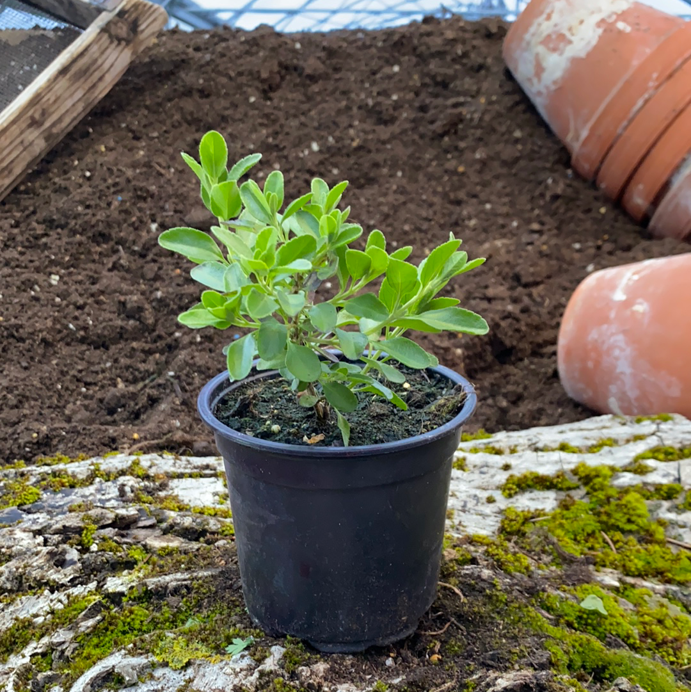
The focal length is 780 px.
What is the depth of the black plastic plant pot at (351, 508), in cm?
28.2
